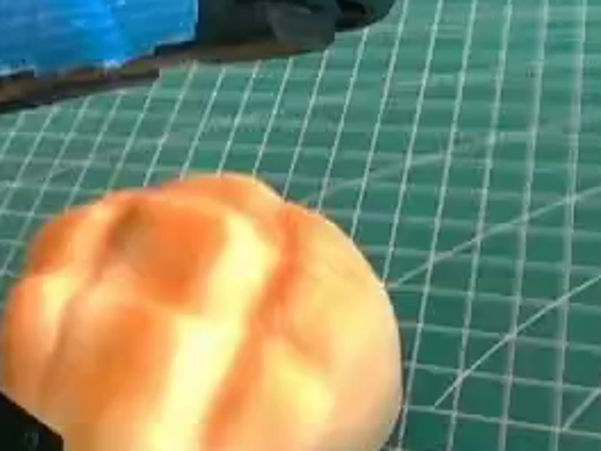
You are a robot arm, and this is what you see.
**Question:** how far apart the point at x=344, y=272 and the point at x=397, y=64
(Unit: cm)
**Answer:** 10.7 centimetres.

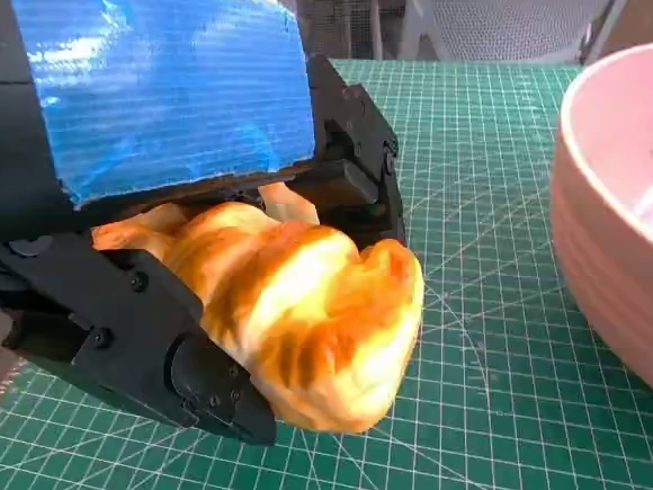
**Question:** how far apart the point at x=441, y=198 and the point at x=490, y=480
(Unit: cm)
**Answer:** 16.5 centimetres.

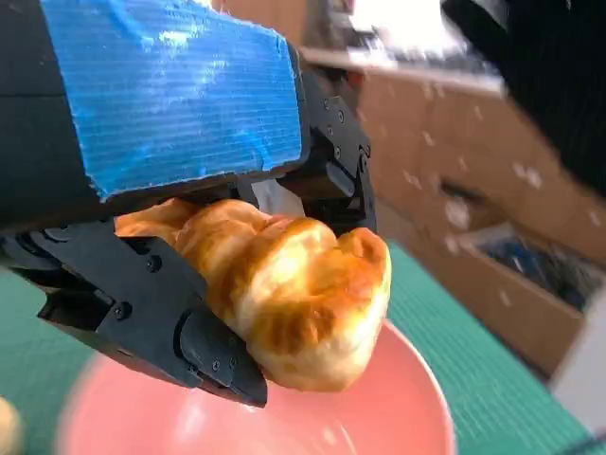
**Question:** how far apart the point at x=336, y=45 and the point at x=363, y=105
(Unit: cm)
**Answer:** 65.5 centimetres.

